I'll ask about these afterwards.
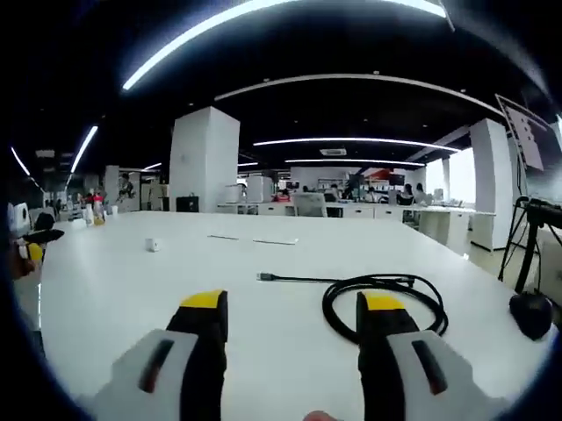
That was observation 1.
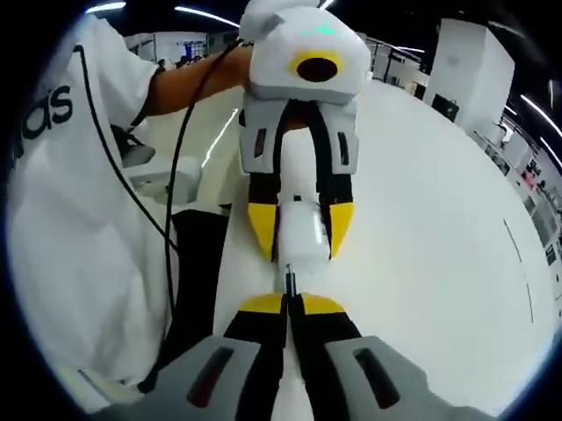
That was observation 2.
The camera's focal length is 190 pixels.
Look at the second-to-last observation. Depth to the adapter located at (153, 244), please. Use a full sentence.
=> The camera sees the adapter located at (153, 244) at a depth of 0.37 metres.
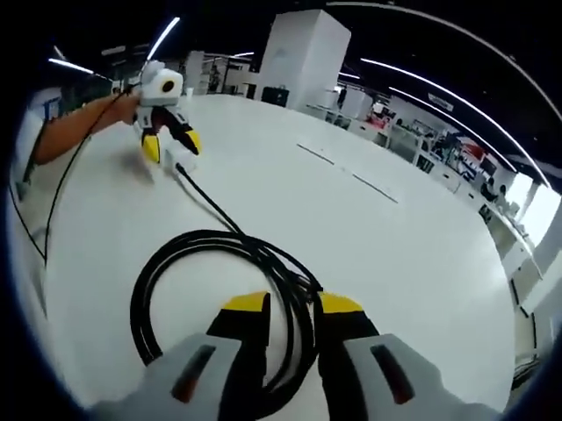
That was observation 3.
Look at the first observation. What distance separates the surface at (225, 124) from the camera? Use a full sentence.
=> The z-distance from the camera to the surface at (225, 124) is 3.28 metres.
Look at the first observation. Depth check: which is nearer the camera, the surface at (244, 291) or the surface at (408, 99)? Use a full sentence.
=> In the depth comparison of the surface at (244, 291) and the surface at (408, 99), the closer one is the surface at (244, 291).
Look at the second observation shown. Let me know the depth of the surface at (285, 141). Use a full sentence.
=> The distance from the camera to the surface at (285, 141) is 0.29 metres.
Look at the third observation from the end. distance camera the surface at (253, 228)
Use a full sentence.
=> Looking through the camera, the surface at (253, 228) is about 0.74 metres away.
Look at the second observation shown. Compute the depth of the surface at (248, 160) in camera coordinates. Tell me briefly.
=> The camera depth at the surface at (248, 160) is 0.13 metres.
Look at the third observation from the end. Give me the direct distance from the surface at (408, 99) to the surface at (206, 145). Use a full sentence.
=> The distance separating the surface at (408, 99) and the surface at (206, 145) is roughly 3.81 metres.
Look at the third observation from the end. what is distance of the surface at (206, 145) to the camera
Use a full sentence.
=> The range from the camera to the surface at (206, 145) is 2.87 metres.
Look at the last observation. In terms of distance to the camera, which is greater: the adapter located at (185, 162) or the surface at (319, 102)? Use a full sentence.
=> Of the adapter located at (185, 162) and the surface at (319, 102), the more remote from the camera is the surface at (319, 102).
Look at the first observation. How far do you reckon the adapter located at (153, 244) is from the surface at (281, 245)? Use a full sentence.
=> The 3D distance between the adapter located at (153, 244) and the surface at (281, 245) comes to 0.35 metres.
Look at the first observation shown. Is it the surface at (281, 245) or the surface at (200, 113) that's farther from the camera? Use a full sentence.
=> Depth comparison of the surface at (281, 245) and the surface at (200, 113): the farther is the surface at (200, 113).
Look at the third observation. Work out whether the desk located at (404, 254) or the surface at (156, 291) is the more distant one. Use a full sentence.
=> Comparing how far the desk located at (404, 254) and the surface at (156, 291) are from the camera, the farther is the desk located at (404, 254).
